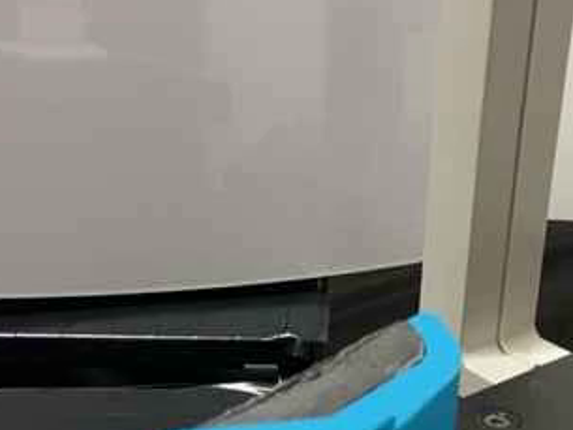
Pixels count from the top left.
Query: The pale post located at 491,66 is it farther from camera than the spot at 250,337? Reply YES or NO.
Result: NO
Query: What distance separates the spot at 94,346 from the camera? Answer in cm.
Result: About 34.4cm
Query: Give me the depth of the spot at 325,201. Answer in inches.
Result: About 14.5in
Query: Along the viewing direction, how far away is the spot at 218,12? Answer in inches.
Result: About 13.1in
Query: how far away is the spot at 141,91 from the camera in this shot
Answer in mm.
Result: About 339mm
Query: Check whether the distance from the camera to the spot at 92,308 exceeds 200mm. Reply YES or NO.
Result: YES
